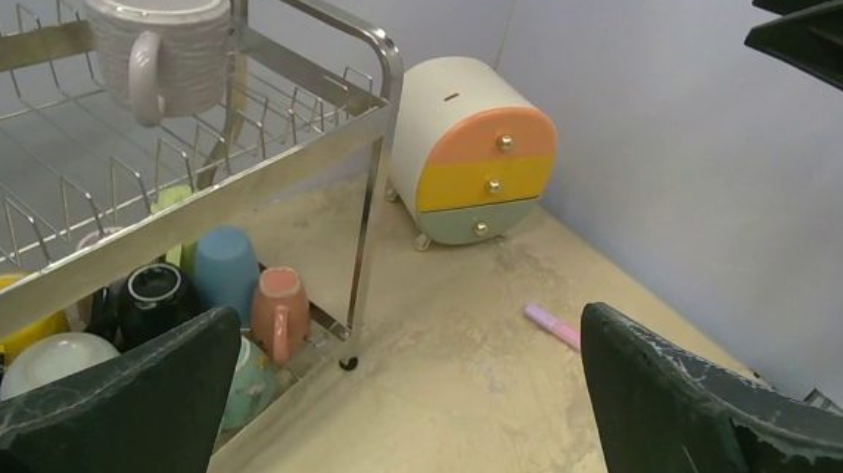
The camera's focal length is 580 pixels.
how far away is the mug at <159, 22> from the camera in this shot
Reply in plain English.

399 mm or so.

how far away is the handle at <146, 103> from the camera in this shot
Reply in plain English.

404 mm or so.

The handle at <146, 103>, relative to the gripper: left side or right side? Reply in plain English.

For the handle at <146, 103>, it's left.

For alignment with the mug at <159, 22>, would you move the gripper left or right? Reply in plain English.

It's left for the mug at <159, 22>.

